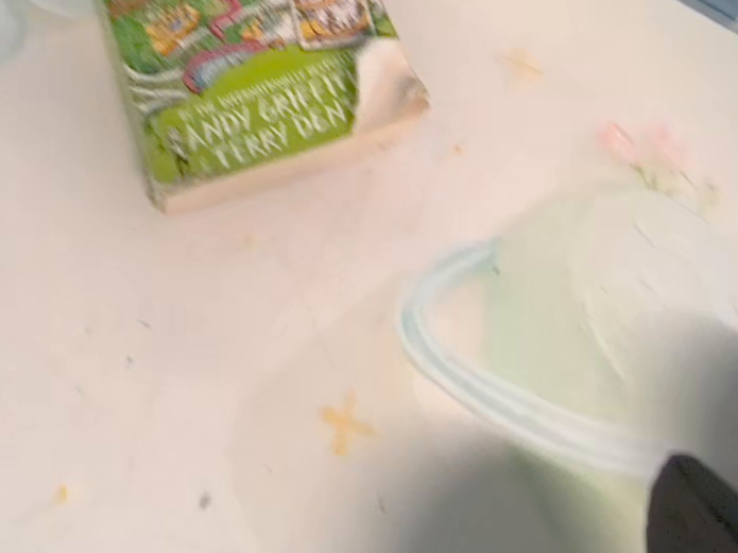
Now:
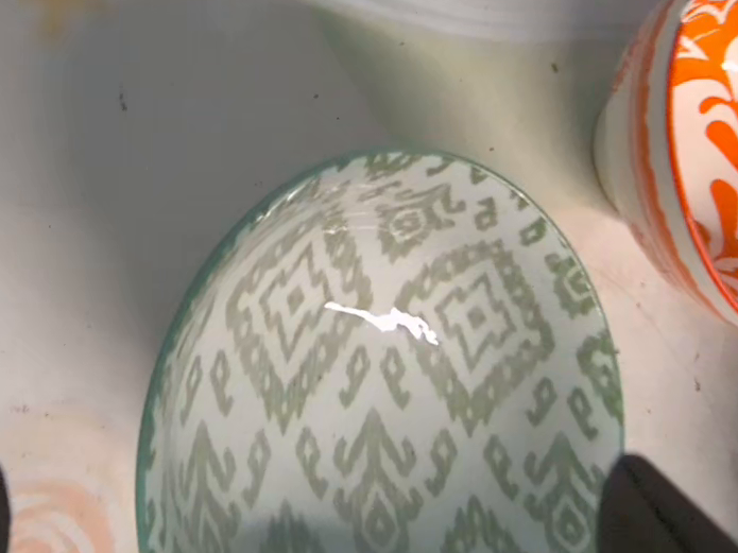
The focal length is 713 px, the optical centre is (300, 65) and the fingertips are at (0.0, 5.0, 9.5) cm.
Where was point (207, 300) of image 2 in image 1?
out of view
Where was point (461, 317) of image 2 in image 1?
out of view
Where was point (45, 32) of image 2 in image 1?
[336, 448]
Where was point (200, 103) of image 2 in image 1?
[431, 510]
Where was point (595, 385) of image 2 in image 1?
out of view
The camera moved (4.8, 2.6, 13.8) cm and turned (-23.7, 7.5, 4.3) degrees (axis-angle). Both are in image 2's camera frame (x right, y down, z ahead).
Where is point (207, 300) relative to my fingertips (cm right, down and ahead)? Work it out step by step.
Match in image 1: out of view, so can't triangulate
Estimated depth ≈ 15.9 cm
Right of the camera ≈ -2.1 cm
Down from the camera ≈ 4.9 cm
From the fingertips = (right, down, depth) − fingertips = (-2.1, 4.9, 15.9) − (0.0, 5.0, 9.5) = (-2.1, -0.1, 6.4) cm
Between the fingers? no
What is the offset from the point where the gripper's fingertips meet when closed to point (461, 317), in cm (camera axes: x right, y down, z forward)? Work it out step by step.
Match in image 1: out of view, so can't triangulate
Estimated depth ≈ 19.3 cm
Right of the camera ≈ 4.4 cm
Down from the camera ≈ 6.4 cm
From the fingertips = (right, down, depth) − fingertips = (4.4, 6.4, 19.3) − (0.0, 5.0, 9.5) = (4.4, 1.4, 9.8) cm
Between the fingers? no
